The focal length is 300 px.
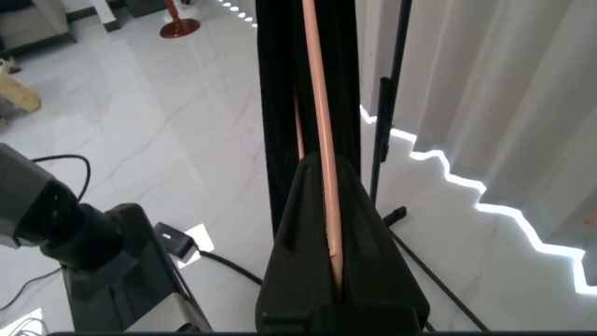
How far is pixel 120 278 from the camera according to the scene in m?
0.439

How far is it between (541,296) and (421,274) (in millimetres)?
393

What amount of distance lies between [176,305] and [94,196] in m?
1.446

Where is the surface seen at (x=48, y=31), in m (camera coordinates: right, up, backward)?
(-2.289, 1.251, -2.741)

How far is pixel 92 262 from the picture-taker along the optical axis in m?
0.435

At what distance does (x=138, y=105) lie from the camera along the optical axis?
2.025 meters

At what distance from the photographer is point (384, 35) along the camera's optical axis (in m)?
1.428

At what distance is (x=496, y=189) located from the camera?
1267 millimetres

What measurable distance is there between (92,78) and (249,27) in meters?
1.311

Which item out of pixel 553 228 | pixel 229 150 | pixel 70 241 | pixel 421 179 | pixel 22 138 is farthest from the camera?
pixel 22 138

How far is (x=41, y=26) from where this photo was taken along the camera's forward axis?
106.25 inches

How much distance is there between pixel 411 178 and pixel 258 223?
736 mm

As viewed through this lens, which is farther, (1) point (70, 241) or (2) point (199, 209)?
(2) point (199, 209)

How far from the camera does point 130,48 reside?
8.514 feet

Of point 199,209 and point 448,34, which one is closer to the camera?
point 448,34

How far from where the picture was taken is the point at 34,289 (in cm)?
117.8

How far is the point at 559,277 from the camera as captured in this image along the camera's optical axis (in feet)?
3.469

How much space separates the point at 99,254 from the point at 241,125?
1.395 meters

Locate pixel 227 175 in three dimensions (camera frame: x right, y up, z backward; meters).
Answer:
(-0.358, -0.043, -1.543)

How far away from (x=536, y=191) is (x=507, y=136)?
9.57 inches

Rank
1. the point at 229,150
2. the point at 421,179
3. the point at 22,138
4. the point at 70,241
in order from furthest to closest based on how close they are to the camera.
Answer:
the point at 22,138 → the point at 229,150 → the point at 421,179 → the point at 70,241

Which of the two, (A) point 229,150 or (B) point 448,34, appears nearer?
(B) point 448,34

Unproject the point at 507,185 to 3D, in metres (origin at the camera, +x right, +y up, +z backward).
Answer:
(0.862, -0.074, -1.228)
